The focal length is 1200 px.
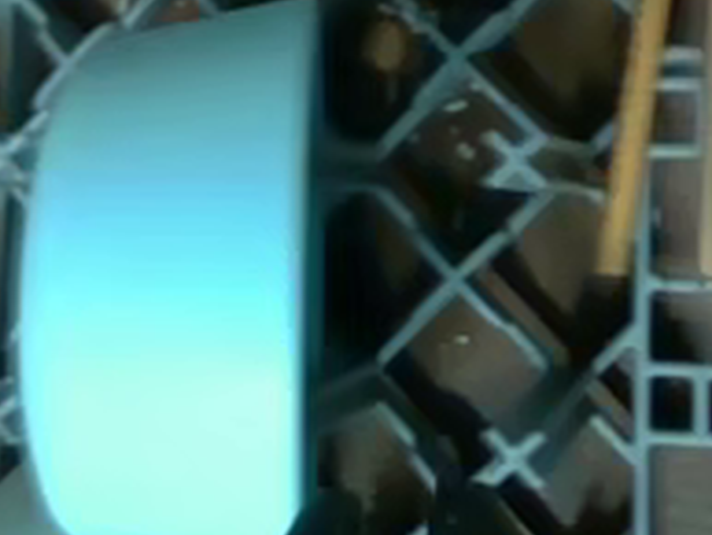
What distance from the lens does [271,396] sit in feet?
0.682

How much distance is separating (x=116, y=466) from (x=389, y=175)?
0.371ft

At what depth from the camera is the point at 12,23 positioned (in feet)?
1.089

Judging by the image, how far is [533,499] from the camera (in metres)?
0.301

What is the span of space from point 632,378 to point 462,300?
0.045 metres

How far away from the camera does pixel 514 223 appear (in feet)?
0.967

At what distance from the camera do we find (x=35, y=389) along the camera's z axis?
227mm

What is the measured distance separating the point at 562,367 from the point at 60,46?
0.525 feet

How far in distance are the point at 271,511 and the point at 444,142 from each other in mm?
122

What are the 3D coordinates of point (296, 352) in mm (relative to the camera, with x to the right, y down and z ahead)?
(-10, 14, 207)

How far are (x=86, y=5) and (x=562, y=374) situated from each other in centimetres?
16.3

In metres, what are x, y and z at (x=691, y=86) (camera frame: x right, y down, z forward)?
(0.079, -0.043, 0.277)

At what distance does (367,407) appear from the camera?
309 mm

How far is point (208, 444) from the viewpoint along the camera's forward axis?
0.214 metres

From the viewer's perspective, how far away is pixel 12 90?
13.15 inches

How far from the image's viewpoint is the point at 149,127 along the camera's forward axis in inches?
8.67

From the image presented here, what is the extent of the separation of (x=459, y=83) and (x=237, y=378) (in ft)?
0.383

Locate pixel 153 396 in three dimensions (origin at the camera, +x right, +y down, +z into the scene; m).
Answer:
(-0.036, 0.022, 0.216)
